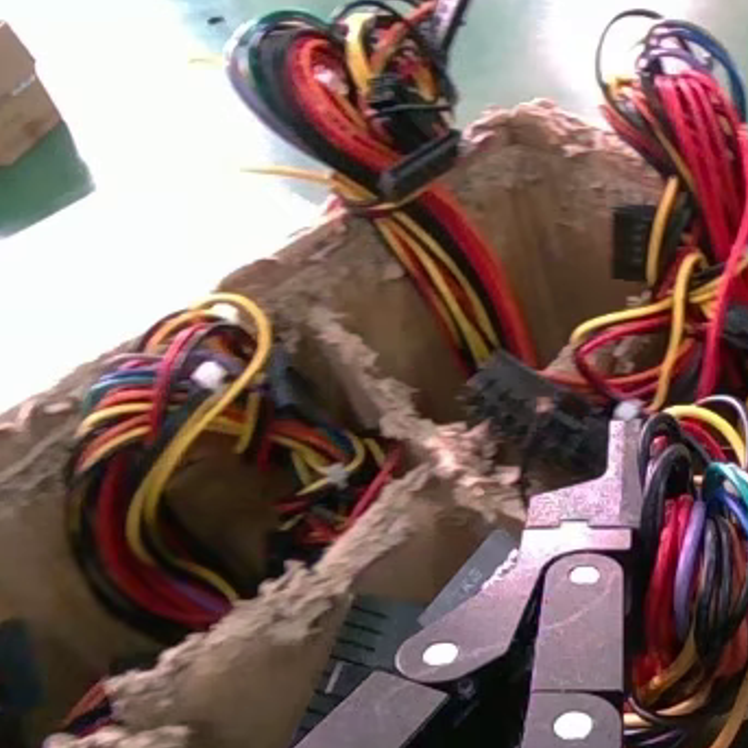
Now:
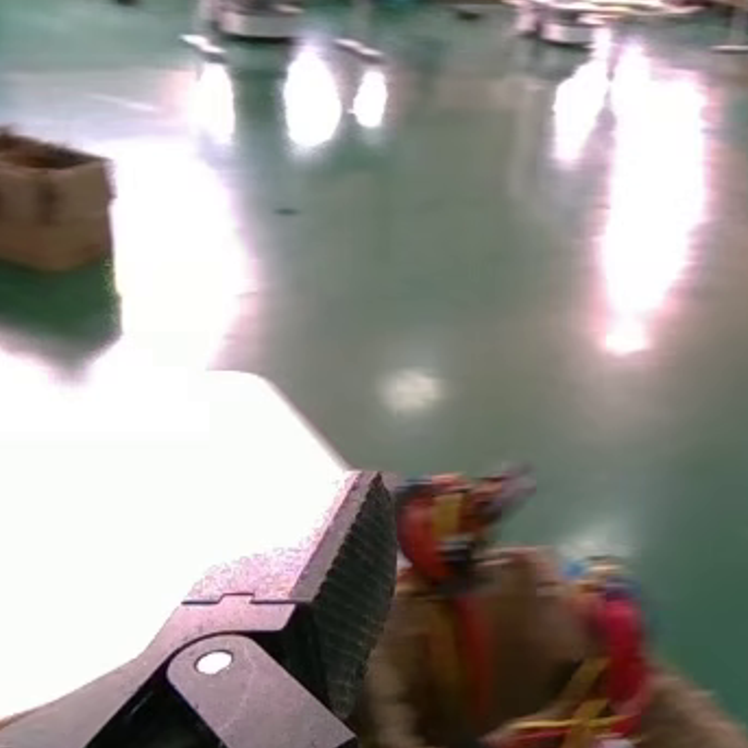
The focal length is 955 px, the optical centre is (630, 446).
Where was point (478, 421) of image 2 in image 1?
hidden
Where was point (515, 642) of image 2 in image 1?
[552, 247]
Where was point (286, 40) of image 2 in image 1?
out of view
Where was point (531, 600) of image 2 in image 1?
[552, 174]
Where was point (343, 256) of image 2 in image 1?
hidden
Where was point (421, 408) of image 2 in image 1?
hidden
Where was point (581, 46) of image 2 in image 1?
out of view
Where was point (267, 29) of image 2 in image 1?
out of view
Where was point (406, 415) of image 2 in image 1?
hidden
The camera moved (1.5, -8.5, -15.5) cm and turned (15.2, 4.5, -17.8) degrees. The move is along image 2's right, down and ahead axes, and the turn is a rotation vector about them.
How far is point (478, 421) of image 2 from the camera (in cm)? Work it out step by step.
Same point in image 1: hidden, so can't triangulate
Depth by eye ≈ 236.5 cm
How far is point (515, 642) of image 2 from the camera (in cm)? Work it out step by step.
Same point in image 1: (552, 247)
Lens distortion: small
Without the rotation = (552, 247) rotated by (-15.2, -4.5, 17.8) degrees = (504, 473)
Parallax in y = 473 − 642 = -169 px
Pixels from centre = 473 − 446 = 27 px
Depth = (focal length × move down − pixels from centre × move ahead) ÷ parallax = (955 × (-8.5) − 27 × (-15.5)) ÷ (-169) = (-8117.5 − (-418.5)) ÷ (-169) = -7699 ÷ (-169) = 45.6 cm
